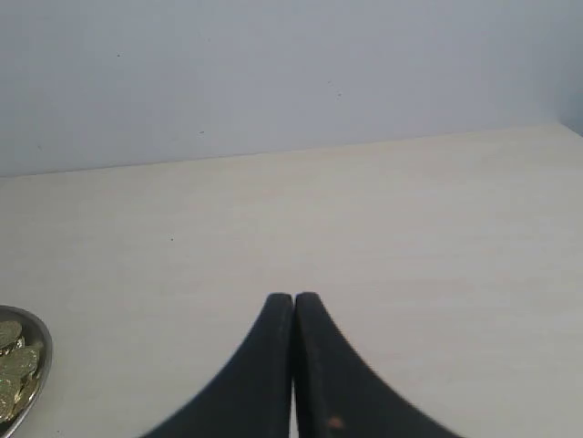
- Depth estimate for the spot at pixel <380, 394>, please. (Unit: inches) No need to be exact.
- 3 inches
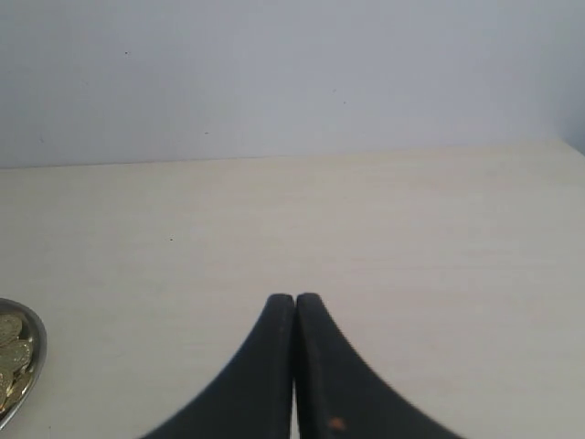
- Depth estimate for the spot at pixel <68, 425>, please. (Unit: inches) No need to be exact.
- 12 inches
